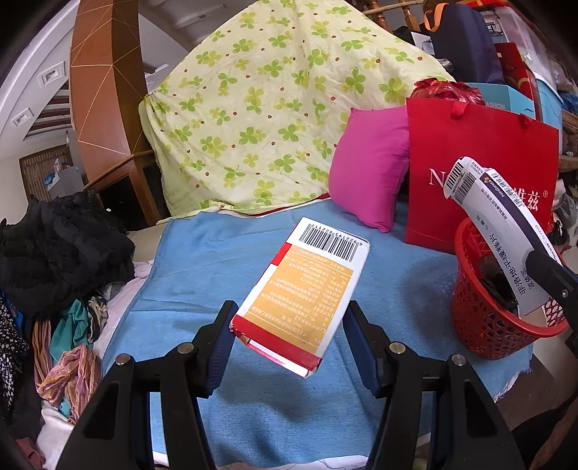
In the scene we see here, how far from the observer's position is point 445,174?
1.062 feet

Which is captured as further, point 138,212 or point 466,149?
point 138,212

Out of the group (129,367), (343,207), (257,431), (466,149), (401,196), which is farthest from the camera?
(343,207)

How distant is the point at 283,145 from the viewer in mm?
1028

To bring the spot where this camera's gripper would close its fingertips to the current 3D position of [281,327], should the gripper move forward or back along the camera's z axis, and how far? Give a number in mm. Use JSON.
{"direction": "back", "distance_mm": 33}

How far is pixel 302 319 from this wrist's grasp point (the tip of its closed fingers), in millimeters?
31

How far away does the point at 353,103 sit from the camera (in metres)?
0.720

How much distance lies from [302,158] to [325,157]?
11.5 centimetres

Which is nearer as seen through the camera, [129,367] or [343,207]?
[129,367]

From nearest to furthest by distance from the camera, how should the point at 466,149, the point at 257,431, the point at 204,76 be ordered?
the point at 257,431, the point at 466,149, the point at 204,76

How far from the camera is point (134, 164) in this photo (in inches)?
33.55

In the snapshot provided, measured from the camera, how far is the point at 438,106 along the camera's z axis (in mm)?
259

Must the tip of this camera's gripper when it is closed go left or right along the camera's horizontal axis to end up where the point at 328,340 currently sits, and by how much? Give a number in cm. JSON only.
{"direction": "right", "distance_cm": 1.9}

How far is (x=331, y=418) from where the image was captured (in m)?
0.209

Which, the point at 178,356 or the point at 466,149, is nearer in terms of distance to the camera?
the point at 178,356

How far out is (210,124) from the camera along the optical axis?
0.968 m

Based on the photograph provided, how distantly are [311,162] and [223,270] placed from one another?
70.9 cm

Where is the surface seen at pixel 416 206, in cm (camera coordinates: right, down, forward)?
(27.8, -8.9, 41.7)

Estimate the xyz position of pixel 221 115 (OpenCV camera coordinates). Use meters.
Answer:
(-0.343, -0.682, 0.958)

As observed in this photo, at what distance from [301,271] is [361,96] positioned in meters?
0.844

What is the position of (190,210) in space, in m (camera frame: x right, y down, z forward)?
(-0.544, -0.209, 1.146)

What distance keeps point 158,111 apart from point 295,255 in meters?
1.304

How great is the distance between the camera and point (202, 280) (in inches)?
22.01

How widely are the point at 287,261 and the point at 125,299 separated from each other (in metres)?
0.703

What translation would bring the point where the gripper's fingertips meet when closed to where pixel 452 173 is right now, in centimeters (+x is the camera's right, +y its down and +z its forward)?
(13.1, -9.4, 0.3)

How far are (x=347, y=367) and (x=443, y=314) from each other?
187 mm

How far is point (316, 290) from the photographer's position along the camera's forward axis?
0.109 m
